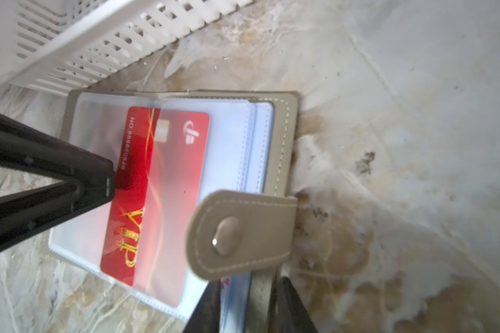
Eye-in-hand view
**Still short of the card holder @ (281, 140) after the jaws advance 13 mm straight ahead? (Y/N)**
Y.

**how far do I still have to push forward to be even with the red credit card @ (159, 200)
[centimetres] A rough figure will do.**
3 cm.

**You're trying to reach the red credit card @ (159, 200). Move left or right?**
My answer: left.

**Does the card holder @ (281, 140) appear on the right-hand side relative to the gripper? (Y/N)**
Y.

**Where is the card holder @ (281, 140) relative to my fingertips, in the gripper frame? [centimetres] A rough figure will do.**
It's 1 cm to the right, 5 cm up and 3 cm forward.

